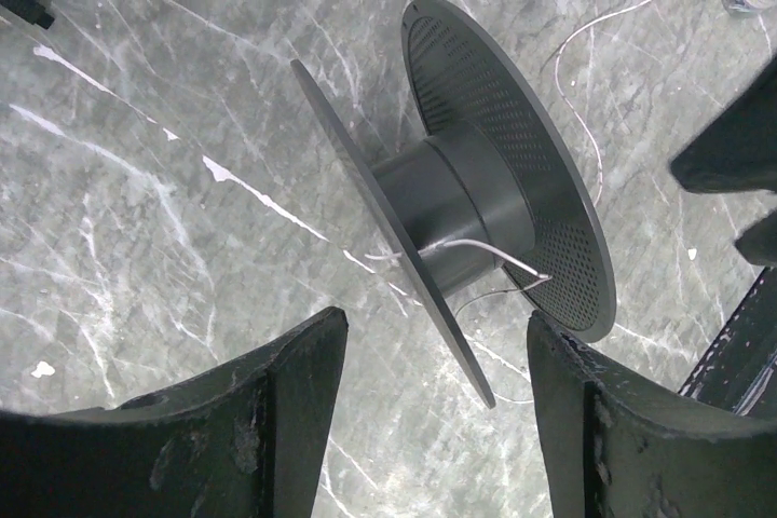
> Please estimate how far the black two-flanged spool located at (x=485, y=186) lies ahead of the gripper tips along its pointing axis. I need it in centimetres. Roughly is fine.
9 cm
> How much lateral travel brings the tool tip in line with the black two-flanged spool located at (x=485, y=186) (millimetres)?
20 mm right
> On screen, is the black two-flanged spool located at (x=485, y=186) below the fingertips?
no
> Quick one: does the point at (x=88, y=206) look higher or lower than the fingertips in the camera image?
higher
